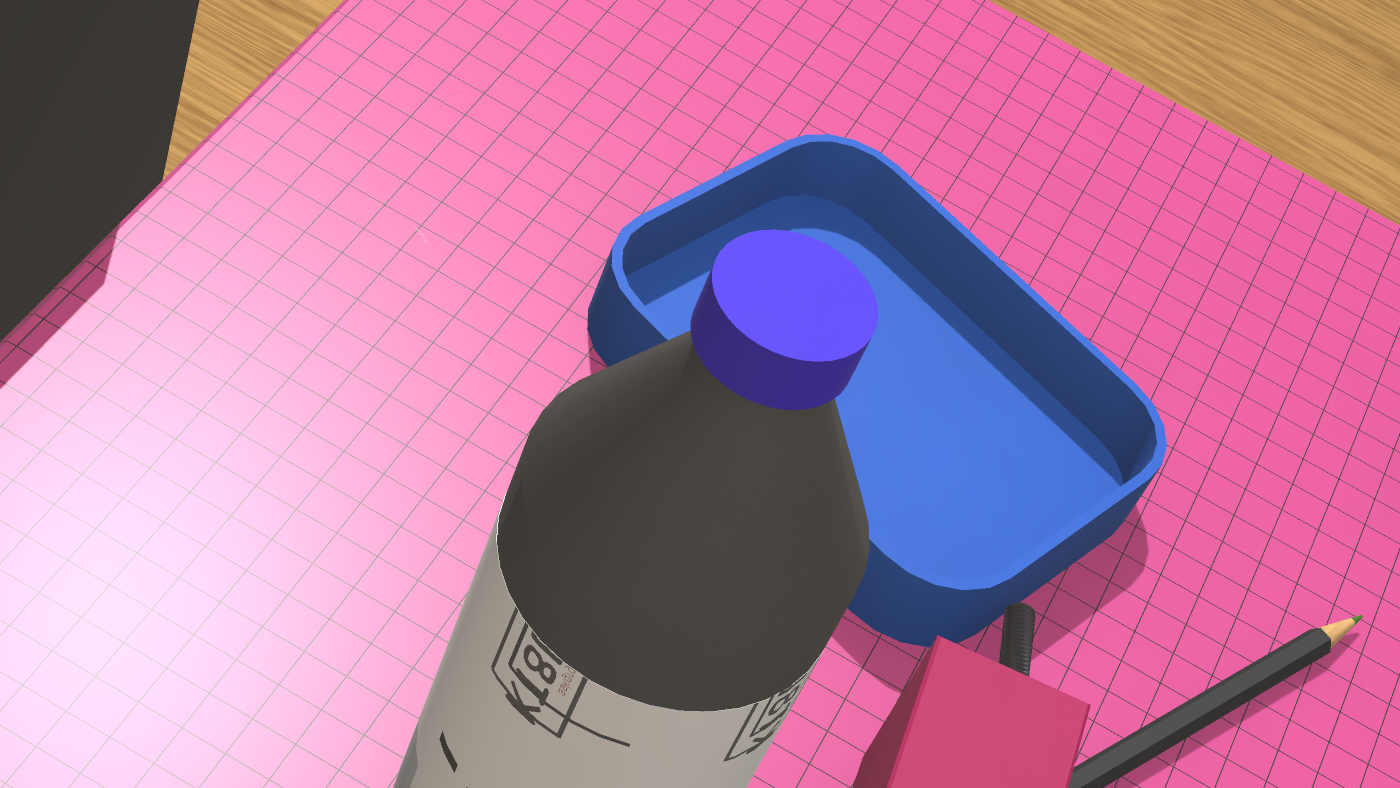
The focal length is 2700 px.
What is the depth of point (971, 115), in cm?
81.7
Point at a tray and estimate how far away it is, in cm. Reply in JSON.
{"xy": [936, 391], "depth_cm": 73.2}
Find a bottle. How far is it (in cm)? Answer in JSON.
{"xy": [667, 548], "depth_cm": 47.7}
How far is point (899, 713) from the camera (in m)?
0.616
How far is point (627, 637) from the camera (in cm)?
48.4
